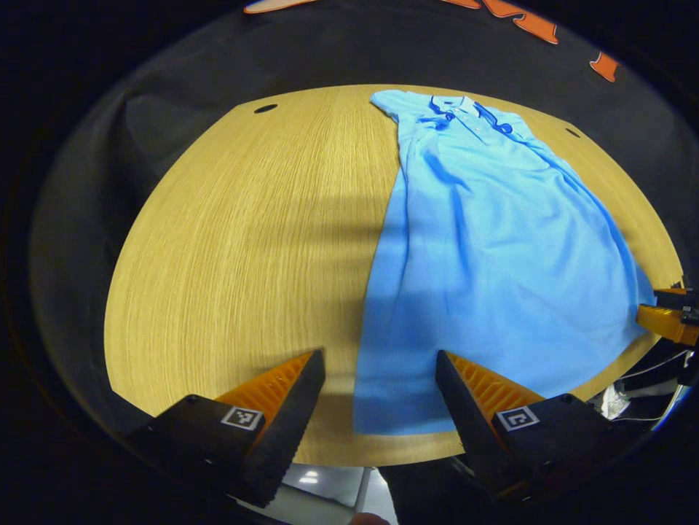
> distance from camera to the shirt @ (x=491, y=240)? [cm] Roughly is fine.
17 centimetres
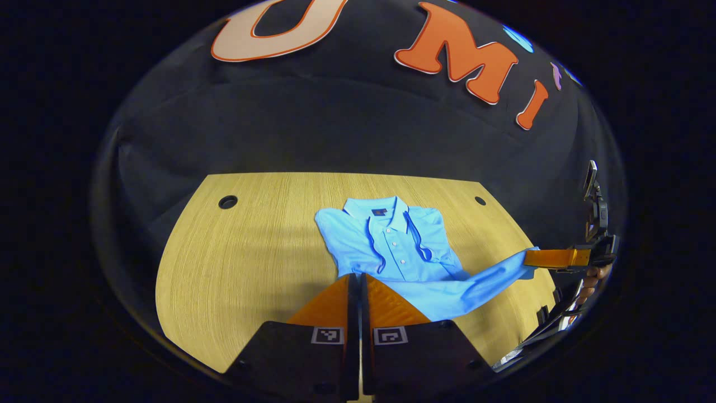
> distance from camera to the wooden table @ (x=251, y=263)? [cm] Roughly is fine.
28 centimetres
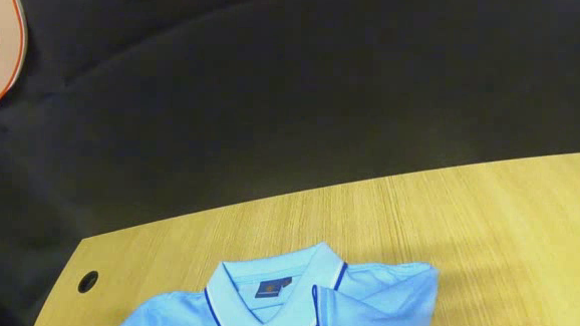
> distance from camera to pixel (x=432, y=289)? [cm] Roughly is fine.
25 centimetres
